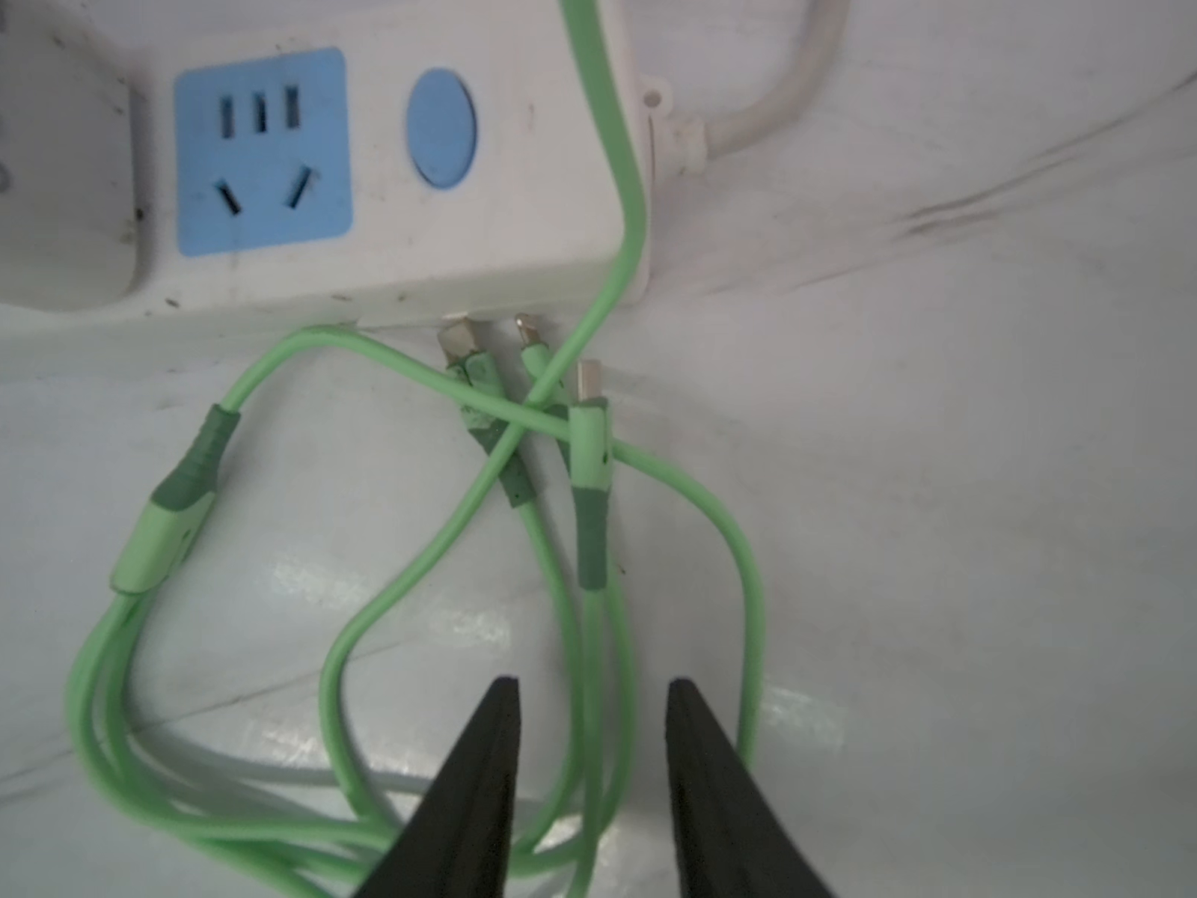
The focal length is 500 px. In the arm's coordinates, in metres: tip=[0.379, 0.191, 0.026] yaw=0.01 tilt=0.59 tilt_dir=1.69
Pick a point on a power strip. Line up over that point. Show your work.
Power strip: at (434, 193)
Going straight down, the gripper lands at: (599, 693)
Offset right in the image ≈ -0.027 m
Offset up in the image ≈ 0.087 m
Image right, in the arm's axes = (cos(yaw), sin(yaw)) = (cos(0.01), sin(0.01)) = (1.000, 0.010)
Image up, in the arm's axes = (-sin(yaw), cos(yaw)) = (-0.010, 1.000)
Move = offset right × image right + offset up × image up = -0.027 × (1.000, 0.010) + 0.087 × (-0.010, 1.000) = (-0.028, 0.087) m
Target = tip + move = (0.379, 0.191) + (-0.028, 0.087) = (0.351, 0.278) m
Distance to move = √((-0.028)² + 0.087²) = 0.091 m
Lined up before the move (within 0.02 m)? 0.091 ≥ 0.02, so no
